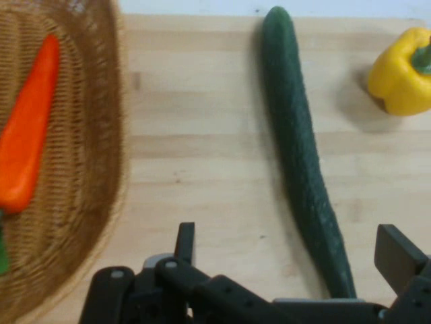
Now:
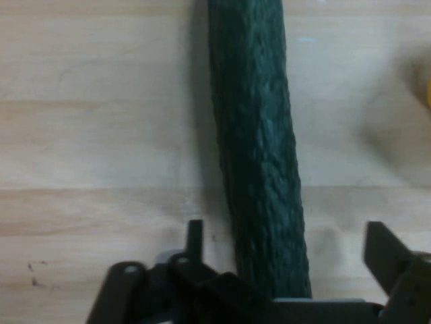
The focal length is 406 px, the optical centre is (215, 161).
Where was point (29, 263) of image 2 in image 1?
[177, 169]
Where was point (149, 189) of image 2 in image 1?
[234, 133]
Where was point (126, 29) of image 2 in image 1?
[218, 57]
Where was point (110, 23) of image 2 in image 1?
[210, 54]
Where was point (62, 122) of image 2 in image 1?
[189, 101]
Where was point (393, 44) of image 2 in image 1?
[348, 64]
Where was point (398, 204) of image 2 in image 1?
[358, 140]
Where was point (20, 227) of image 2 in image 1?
[172, 152]
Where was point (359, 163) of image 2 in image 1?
[337, 120]
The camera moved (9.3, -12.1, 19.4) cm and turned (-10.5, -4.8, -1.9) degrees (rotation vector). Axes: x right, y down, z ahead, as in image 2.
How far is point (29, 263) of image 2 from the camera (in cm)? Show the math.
Match in image 1: (177, 169)
Lens distortion: small
Without the rotation = (177, 169) rotated by (10.5, 4.8, 1.9) degrees = (212, 93)
Disparity in x = 212 − 29 = 183 px
Pixels from centre = 212 − 215 = -3 px
Depth = (focal length × move right − pixels from centre × move ahead) / disparity = (406 × 9.3 − (-3) × 19.4) / 183 = (3775.8 − (-58.2)) / 183 = 3834 / 183 = 21.0 cm
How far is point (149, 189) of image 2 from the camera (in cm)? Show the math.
Match in image 1: (234, 133)
Lens distortion: small
Without the rotation = (234, 133) rotated by (10.5, 4.8, 1.9) degrees = (272, 57)
Disparity in y = 57 − 189 = -132 px
Pixels from centre = 57 − 161 = -104 px
Depth = (focal length × move down − pixels from centre × move ahead) / disparity = (406 × (-12.1) − (-104) × 19.4) / (-132) = (-4912.6 − (-2017.6)) / (-132) = -2895 / (-132) = 21.9 cm
